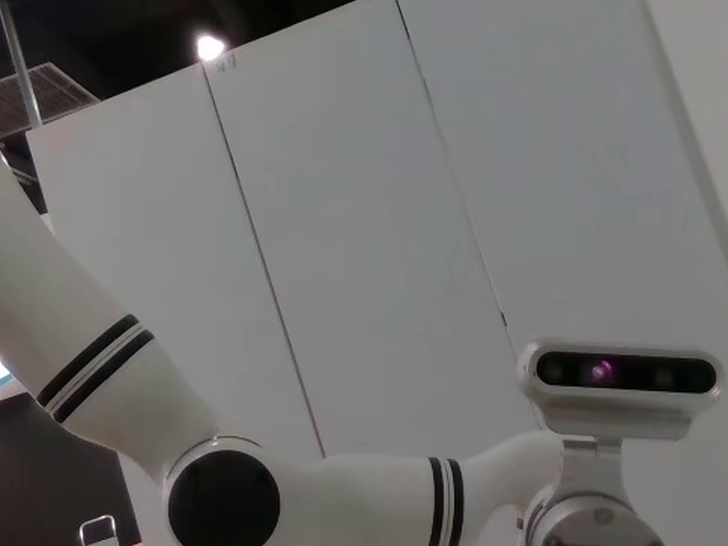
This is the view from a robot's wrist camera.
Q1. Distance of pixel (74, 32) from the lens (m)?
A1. 4.967 meters, roughly.

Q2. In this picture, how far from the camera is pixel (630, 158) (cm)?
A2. About 149.3 centimeters from the camera.

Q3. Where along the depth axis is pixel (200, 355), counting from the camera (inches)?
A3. Estimated at 64.0 inches.

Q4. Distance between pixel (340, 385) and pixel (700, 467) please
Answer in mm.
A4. Best guess: 594 millimeters.

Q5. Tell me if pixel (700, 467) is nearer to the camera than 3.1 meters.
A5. Yes.

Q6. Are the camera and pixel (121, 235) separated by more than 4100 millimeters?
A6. No.

